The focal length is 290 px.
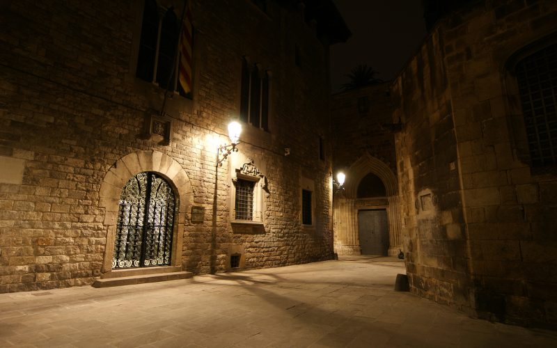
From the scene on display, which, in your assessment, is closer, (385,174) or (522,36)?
(522,36)

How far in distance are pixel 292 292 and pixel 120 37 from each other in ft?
19.7

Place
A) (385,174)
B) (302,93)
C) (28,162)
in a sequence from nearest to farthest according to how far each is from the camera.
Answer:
1. (28,162)
2. (302,93)
3. (385,174)

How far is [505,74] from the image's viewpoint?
3508 mm

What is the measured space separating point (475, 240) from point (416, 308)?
1.11 meters

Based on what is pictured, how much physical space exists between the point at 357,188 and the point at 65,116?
12455mm

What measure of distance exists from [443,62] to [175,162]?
536cm

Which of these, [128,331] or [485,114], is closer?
[128,331]

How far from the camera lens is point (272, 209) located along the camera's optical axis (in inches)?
354

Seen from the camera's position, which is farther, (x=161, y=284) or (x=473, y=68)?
(x=161, y=284)

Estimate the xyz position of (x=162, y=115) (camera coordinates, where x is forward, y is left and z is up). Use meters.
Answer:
(6.38, 2.54, 1.29)

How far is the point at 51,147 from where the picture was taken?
4.87 m

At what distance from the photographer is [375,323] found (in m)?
3.04

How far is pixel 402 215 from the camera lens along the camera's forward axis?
17.0 feet

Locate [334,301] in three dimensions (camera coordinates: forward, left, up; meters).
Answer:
(4.03, -0.78, -1.77)

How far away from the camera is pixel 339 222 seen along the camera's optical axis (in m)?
14.6

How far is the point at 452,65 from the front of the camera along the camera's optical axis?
3.88m

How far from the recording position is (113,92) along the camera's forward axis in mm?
5715

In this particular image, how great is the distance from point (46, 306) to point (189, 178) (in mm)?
3601

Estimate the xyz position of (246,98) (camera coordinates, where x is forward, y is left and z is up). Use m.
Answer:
(9.00, 1.00, 2.34)

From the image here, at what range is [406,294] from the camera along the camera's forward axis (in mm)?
4578

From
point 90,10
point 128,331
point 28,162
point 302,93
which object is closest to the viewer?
point 128,331

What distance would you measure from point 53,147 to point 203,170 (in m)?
2.99
